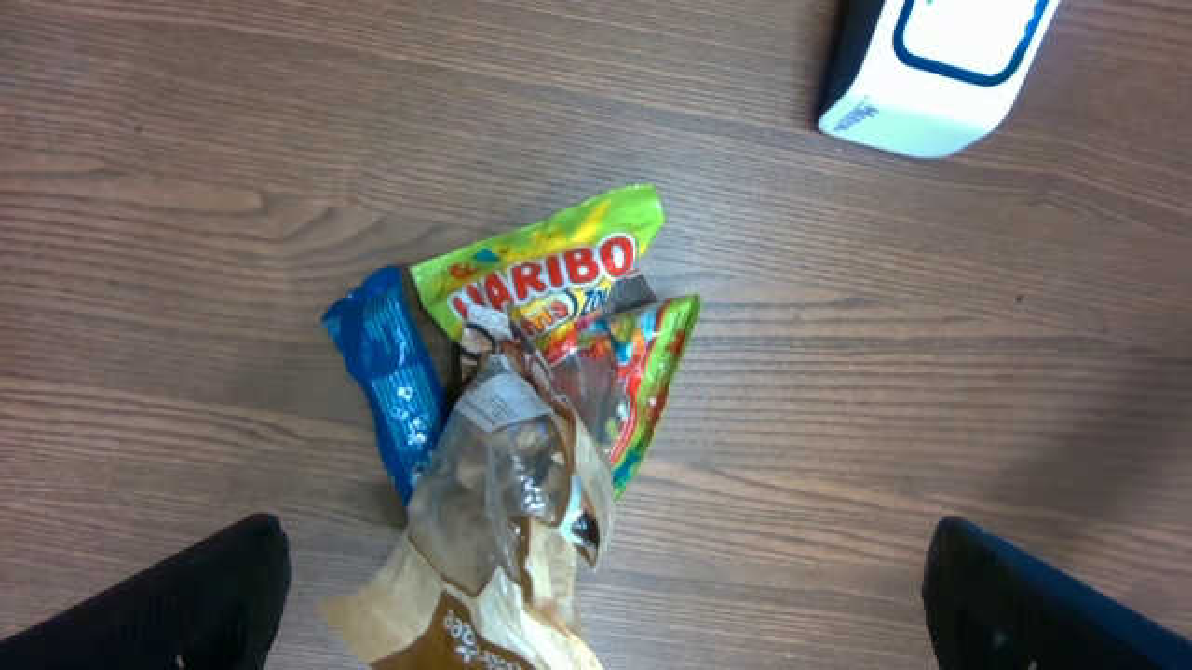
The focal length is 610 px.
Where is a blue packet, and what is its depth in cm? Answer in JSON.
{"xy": [365, 319], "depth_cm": 30.2}
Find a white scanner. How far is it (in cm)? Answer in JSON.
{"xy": [934, 58], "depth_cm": 31.2}
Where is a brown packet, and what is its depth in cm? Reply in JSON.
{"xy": [507, 514], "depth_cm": 25.9}
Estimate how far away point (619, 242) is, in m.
0.317
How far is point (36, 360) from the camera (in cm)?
33.1
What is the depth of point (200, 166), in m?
0.336
